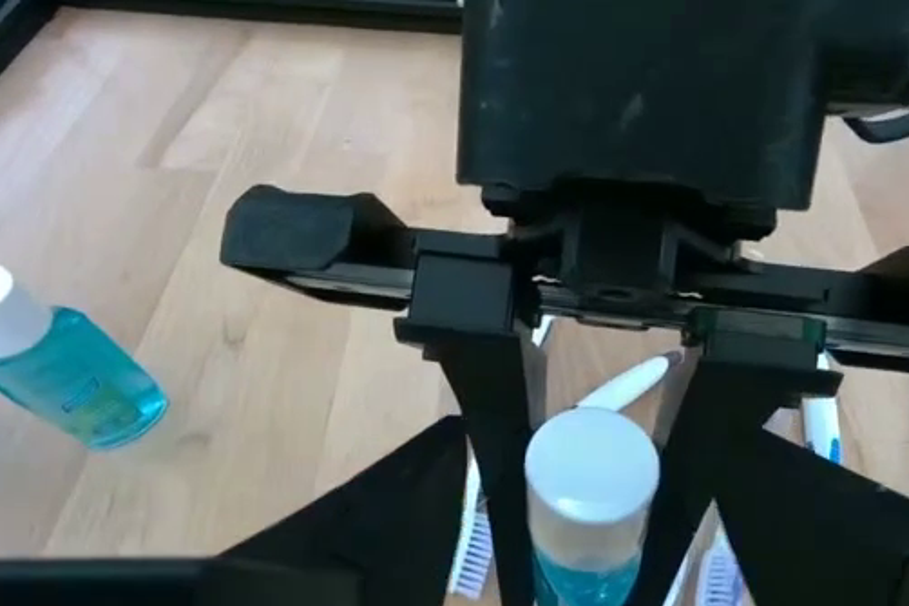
(1) Sliding the blue bottle at x=44, y=355 straight sideways out of the frame, which way is the shorter trip, right or left? Format: JSON
Solution: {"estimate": "left"}
(2) Hooking the blue bottle at x=44, y=355 and towing it rightward across the picture would take it which way, away from the centre or toward the centre? Format: JSON
Solution: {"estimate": "toward the centre"}
